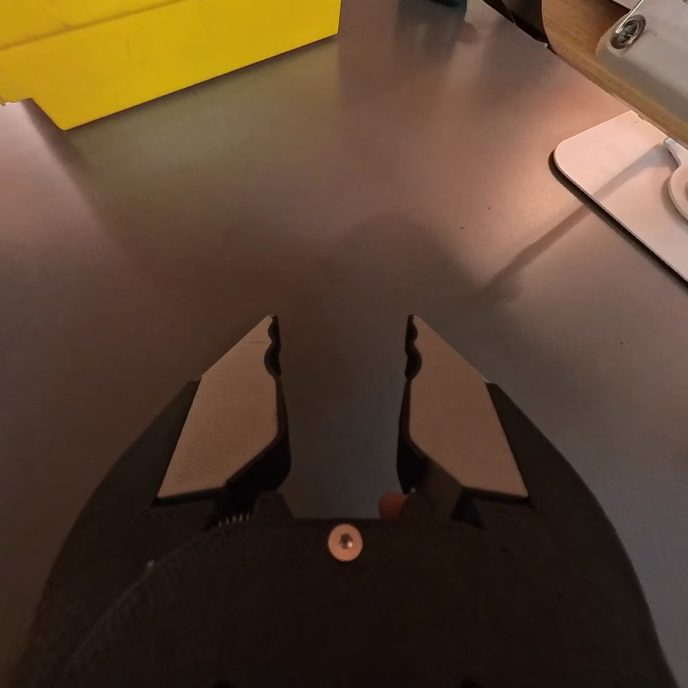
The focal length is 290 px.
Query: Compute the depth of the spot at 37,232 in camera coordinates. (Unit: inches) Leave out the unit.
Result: 7.4
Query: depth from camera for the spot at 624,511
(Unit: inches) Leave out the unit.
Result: 5.7
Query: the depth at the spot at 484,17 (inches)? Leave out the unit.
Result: 12.5
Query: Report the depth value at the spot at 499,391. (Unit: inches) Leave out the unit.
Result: 3.5
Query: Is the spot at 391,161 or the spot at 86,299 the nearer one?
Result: spot at 86,299
